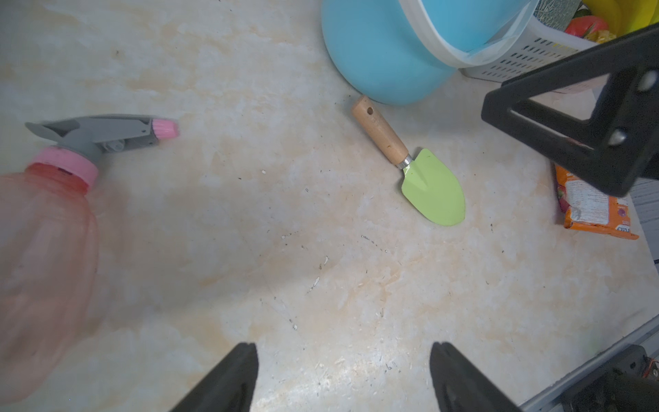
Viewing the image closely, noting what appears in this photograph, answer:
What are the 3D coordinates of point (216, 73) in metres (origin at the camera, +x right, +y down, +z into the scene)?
(-0.120, -0.134, 0.228)

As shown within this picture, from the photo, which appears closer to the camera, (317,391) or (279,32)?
(317,391)

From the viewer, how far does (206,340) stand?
18.6 cm

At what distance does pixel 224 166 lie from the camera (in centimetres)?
21.5

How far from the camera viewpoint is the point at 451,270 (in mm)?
278

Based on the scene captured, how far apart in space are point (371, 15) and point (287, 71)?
10.2cm

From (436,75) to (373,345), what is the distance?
0.852 ft

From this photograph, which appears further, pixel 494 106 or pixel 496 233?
pixel 496 233

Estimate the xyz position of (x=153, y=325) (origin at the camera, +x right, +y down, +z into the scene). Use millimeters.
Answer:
(-142, 77, 177)

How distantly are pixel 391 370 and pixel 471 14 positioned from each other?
29.1cm

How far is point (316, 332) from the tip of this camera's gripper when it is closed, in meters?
0.130

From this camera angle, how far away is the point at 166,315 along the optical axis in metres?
0.180

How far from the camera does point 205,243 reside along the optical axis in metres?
0.198

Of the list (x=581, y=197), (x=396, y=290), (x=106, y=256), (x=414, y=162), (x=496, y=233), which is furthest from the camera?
(x=581, y=197)

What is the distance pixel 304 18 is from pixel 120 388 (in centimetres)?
37.2

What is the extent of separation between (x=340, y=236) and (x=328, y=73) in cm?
18.1

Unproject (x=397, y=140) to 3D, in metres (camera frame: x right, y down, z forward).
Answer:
(0.067, -0.079, 0.254)

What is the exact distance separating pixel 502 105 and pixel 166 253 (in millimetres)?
254

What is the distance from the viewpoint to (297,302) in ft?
0.702

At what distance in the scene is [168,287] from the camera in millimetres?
184

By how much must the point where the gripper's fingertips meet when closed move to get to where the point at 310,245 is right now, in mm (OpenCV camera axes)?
(-26, -24, 132)

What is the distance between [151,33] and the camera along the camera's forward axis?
216 mm

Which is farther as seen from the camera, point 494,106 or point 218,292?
point 218,292

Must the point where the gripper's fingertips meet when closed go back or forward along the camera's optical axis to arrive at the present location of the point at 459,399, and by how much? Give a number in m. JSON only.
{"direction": "back", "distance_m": 0.024}

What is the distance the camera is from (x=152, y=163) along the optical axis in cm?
19.6

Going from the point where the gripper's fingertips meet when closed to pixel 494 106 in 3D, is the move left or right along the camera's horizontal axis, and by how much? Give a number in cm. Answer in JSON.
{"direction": "right", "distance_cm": 9.0}

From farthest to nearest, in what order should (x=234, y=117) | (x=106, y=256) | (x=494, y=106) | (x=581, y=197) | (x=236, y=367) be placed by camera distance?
(x=581, y=197) > (x=234, y=117) > (x=106, y=256) > (x=494, y=106) > (x=236, y=367)
